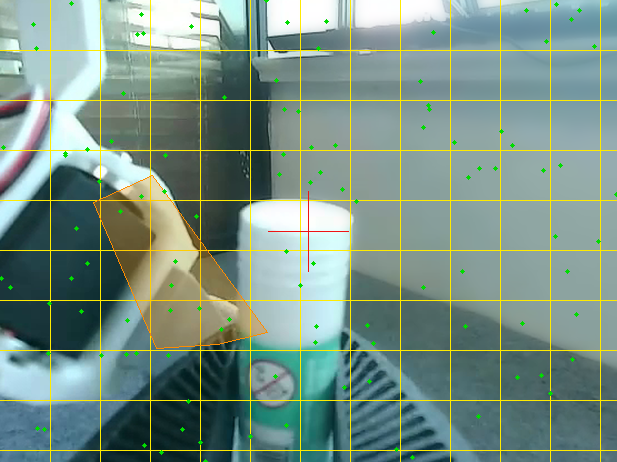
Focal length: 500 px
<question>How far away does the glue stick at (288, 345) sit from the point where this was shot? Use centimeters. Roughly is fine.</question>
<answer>Roughly 10cm</answer>
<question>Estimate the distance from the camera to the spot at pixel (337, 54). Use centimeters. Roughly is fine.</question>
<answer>Roughly 62cm</answer>
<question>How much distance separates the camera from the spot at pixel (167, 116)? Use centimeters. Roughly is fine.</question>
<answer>Roughly 71cm</answer>
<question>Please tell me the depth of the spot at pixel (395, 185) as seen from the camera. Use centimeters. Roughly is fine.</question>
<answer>Roughly 60cm</answer>
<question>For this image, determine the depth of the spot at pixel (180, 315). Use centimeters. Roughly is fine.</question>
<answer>Roughly 13cm</answer>
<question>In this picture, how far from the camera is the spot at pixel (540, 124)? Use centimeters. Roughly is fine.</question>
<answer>Roughly 45cm</answer>
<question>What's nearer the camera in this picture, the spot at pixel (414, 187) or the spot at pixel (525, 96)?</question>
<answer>The spot at pixel (525, 96)</answer>
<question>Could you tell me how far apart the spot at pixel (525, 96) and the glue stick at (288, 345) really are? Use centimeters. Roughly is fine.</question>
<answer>Roughly 44cm</answer>
